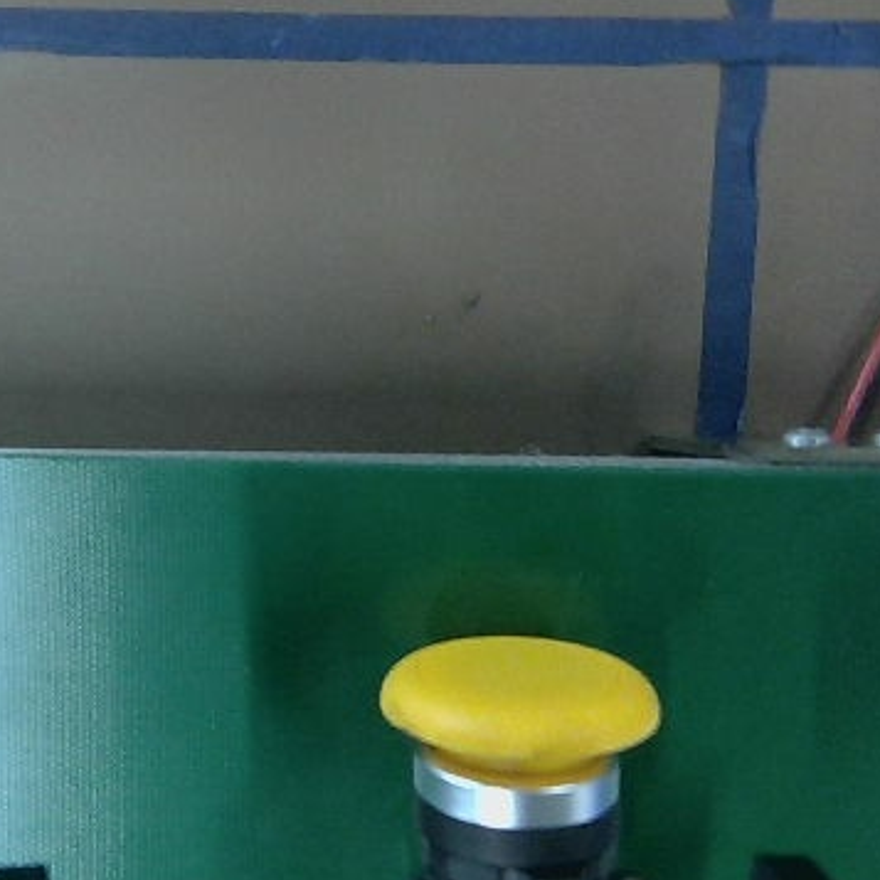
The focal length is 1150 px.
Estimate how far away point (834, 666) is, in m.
0.18
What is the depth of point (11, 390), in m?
0.26
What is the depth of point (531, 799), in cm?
16.1
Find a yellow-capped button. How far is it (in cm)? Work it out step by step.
Pixel: (526, 713)
Edge pixels: (383, 712), (659, 712)
Apparent size = 659 − 383 = 276 px
Real size ≈ 4.0 cm
Depth = focal length × real size ÷ apparent size = 1150 × 4.0 ÷ 276 = 16.7 cm
